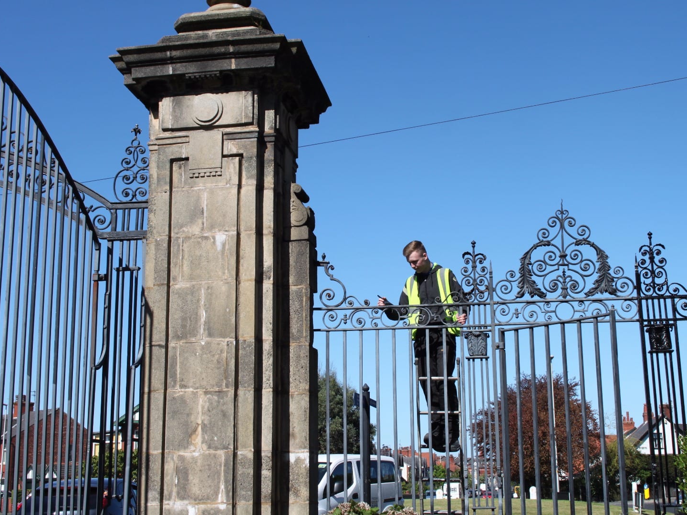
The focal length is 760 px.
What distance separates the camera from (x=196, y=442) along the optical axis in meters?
4.93

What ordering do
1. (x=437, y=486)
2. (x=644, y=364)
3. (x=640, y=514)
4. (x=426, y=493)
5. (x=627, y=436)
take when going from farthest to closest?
(x=627, y=436), (x=437, y=486), (x=426, y=493), (x=640, y=514), (x=644, y=364)

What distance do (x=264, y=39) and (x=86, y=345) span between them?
2410 millimetres

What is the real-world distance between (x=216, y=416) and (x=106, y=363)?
1.01 m

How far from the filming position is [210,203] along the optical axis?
207 inches

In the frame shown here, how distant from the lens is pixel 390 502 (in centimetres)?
1062

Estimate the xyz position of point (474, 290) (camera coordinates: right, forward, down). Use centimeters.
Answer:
(116, 673, 29)

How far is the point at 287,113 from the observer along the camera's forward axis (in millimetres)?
5790

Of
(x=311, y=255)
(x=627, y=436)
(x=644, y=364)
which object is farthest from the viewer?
(x=627, y=436)

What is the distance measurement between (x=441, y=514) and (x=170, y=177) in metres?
5.11

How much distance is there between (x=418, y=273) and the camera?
24.5 ft

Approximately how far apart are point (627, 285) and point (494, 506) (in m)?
2.94

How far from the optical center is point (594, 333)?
594cm

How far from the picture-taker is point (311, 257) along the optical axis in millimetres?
5509

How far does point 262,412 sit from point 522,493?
1.98m

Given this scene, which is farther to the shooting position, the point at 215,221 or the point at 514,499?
the point at 514,499

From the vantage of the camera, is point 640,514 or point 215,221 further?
point 640,514

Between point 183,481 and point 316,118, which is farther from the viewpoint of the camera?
point 316,118

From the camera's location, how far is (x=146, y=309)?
5.25 meters

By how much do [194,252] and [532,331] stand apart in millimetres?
2796

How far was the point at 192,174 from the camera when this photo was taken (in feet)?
17.5

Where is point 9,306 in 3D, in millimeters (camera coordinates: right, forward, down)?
(-1914, 4394, 280)

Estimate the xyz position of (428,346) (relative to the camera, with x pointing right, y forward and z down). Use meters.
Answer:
(0.70, 6.24, 0.73)
